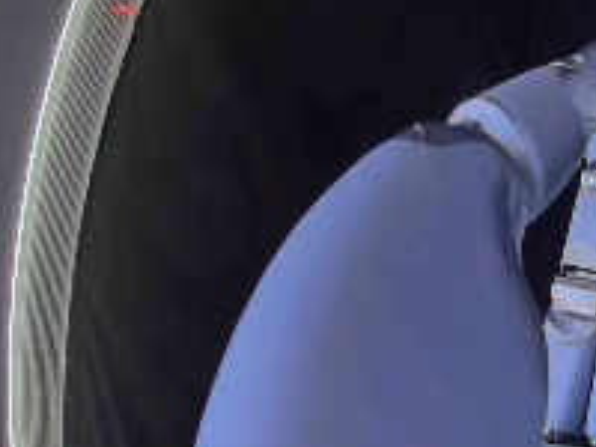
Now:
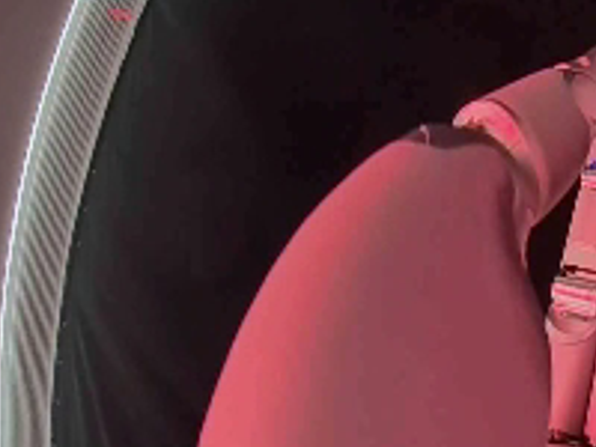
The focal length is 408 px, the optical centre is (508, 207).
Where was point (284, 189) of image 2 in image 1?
[291, 172]
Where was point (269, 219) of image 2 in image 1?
[277, 202]
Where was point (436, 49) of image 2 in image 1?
[440, 25]
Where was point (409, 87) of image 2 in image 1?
[414, 65]
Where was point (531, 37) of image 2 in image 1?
[535, 9]
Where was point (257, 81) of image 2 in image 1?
[261, 67]
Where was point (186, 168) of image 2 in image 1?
[192, 157]
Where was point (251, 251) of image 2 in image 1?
[260, 236]
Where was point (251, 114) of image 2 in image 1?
[256, 100]
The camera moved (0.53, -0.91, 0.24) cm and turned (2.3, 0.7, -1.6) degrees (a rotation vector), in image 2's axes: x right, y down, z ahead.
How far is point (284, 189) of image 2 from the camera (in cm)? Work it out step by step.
In image 1: (291, 172)
Lens distortion: too large to triangulate
Estimated depth ≈ 71.2 cm
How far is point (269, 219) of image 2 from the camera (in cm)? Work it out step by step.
In image 1: (277, 202)
Lens distortion: too large to triangulate
Estimated depth ≈ 70.5 cm
